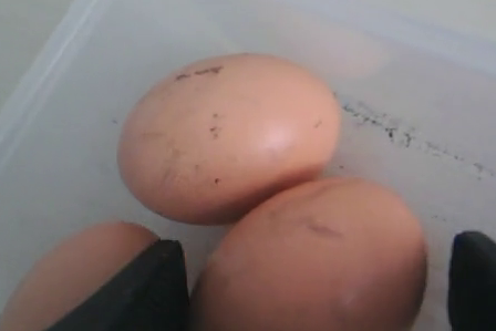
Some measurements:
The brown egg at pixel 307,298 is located 2.3 centimetres from the end effector's fingertips.
